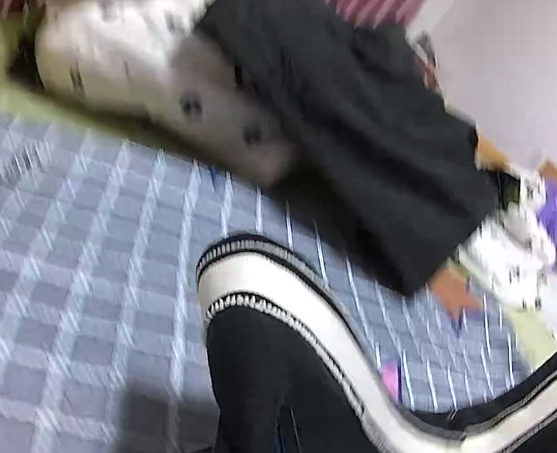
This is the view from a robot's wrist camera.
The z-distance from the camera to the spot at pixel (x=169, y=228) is 37cm.
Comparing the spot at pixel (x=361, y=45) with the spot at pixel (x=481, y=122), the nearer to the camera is the spot at pixel (x=361, y=45).
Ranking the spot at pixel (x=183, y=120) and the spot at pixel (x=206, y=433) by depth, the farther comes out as the spot at pixel (x=183, y=120).
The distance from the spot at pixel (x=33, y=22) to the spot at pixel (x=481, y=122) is 202cm.
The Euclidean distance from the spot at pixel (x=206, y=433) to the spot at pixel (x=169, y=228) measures 20cm.
